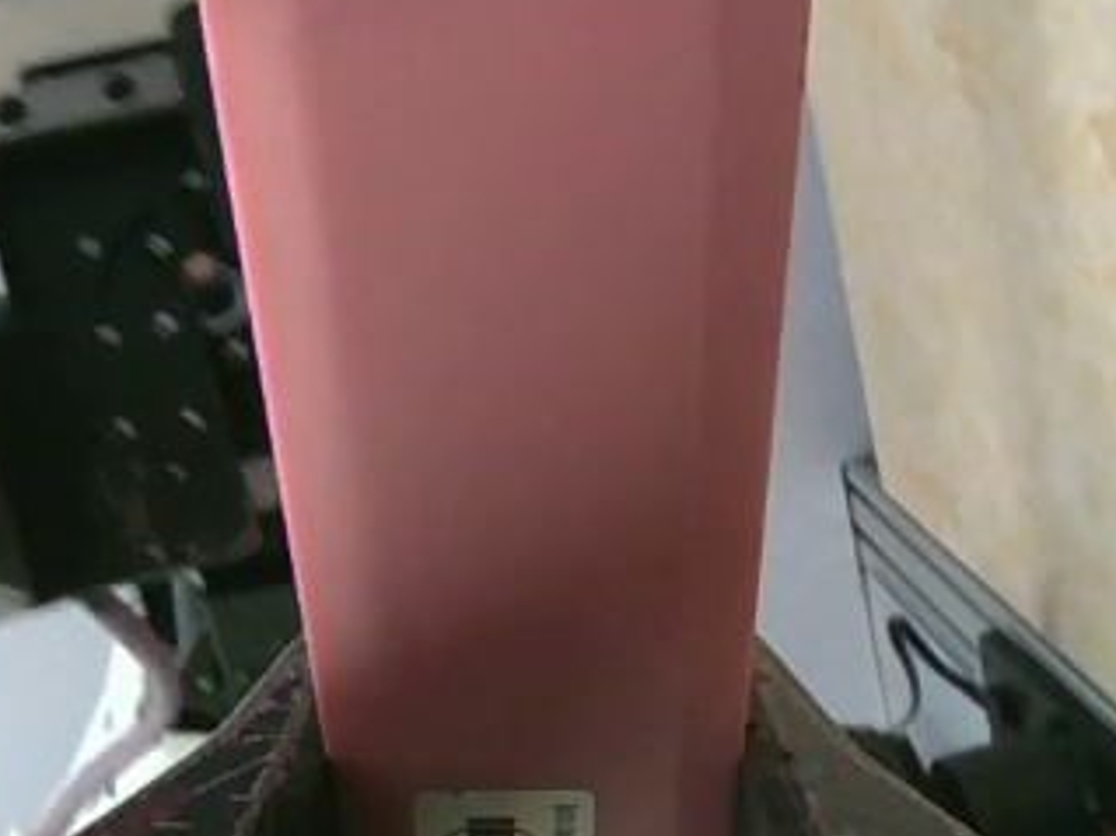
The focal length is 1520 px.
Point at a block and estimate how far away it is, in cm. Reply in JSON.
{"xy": [498, 208], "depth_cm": 8.5}
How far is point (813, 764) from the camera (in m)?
0.103
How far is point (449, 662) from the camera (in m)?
0.104
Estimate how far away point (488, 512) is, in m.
0.097
